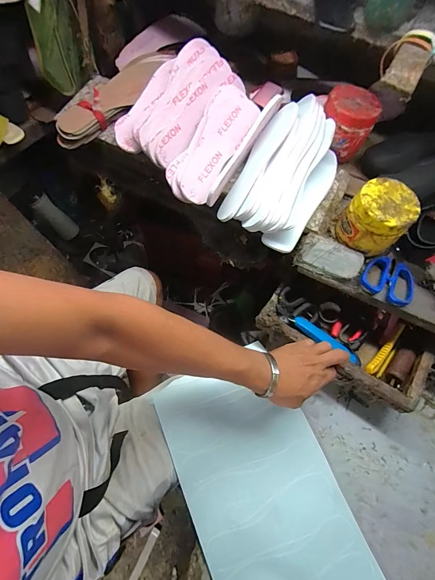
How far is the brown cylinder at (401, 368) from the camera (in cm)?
53.1
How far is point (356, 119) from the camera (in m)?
0.516
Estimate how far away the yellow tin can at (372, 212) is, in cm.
49.2
